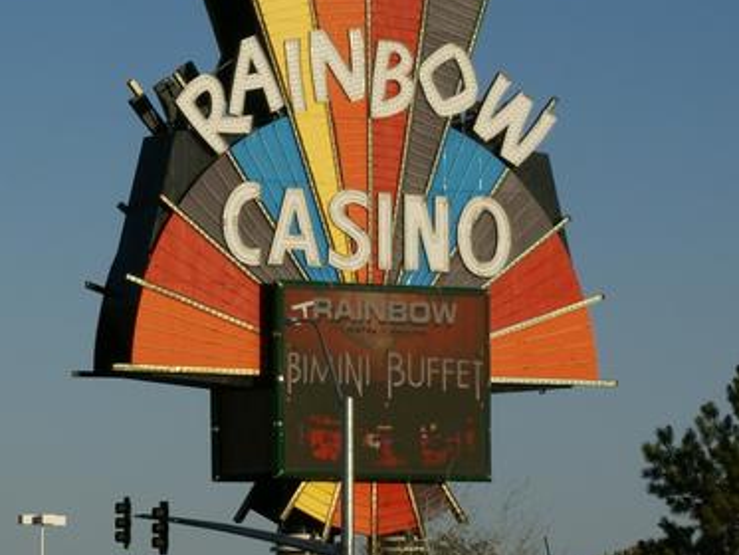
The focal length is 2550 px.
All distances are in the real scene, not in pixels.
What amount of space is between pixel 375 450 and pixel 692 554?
29.3ft

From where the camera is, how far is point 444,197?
72.2 metres

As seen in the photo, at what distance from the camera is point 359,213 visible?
7111 cm

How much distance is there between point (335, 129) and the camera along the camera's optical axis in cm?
7077

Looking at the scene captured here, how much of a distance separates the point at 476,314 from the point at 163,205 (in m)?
9.86

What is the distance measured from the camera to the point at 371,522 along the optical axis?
71.4 metres

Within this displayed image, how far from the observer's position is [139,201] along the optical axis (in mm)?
68694

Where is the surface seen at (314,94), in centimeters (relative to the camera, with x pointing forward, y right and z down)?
(7049, -153, -505)

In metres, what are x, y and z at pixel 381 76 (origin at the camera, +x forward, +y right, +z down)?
(71.40, 0.32, -5.60)

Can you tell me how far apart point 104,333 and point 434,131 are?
11415 mm

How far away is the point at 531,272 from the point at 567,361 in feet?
9.19

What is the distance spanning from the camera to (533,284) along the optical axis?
73426mm

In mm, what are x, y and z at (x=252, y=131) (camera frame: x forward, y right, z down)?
(69525, -3177, -3965)

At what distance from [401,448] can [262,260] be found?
6507 mm

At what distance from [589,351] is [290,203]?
404 inches

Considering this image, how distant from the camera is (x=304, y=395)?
6892cm

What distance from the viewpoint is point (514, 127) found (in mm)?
72807

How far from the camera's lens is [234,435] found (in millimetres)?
70005
